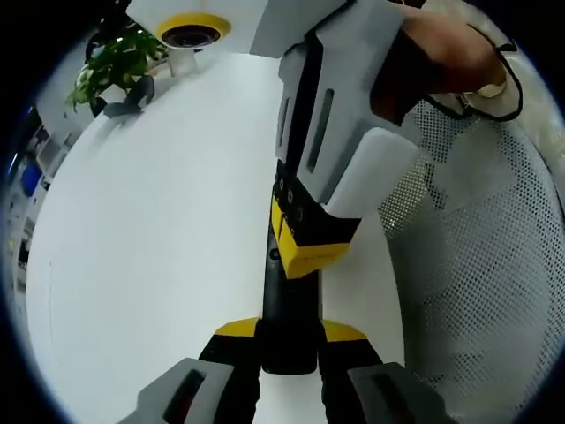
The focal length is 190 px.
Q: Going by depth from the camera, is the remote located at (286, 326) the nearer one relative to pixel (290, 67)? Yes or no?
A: No.
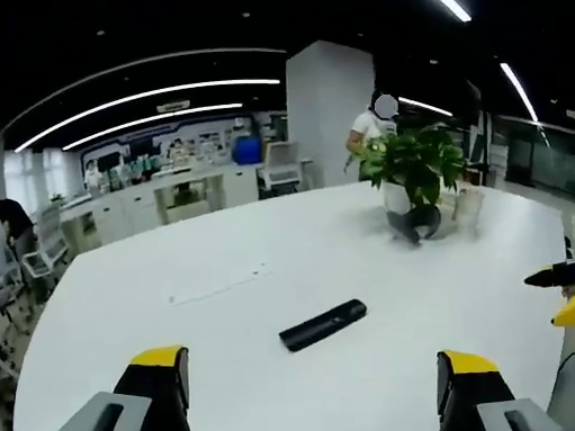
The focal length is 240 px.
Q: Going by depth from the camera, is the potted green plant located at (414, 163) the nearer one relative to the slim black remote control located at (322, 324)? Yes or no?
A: No.
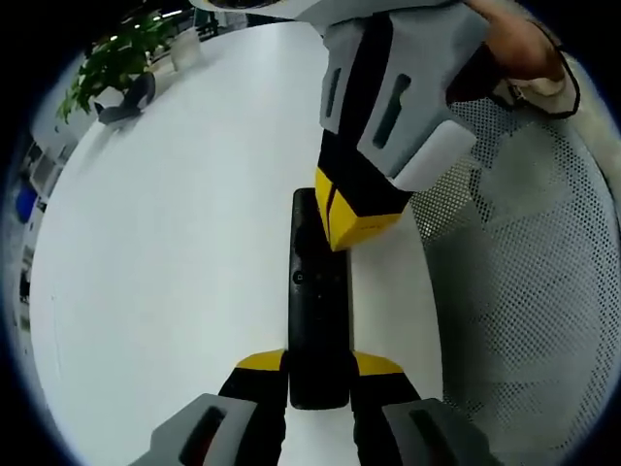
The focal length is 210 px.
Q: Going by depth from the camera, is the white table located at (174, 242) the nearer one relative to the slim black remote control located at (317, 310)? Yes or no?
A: No.
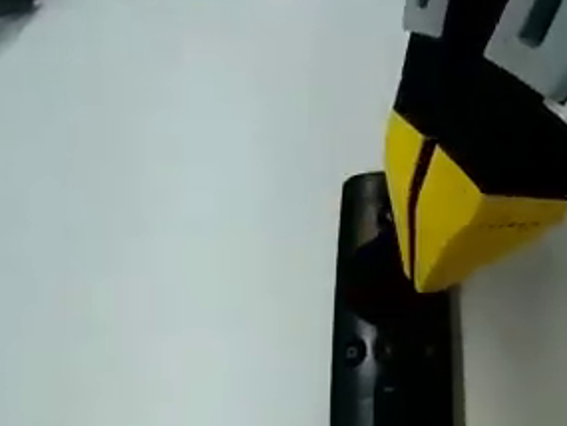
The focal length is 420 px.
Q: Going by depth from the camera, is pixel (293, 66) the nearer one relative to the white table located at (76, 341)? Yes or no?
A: No.
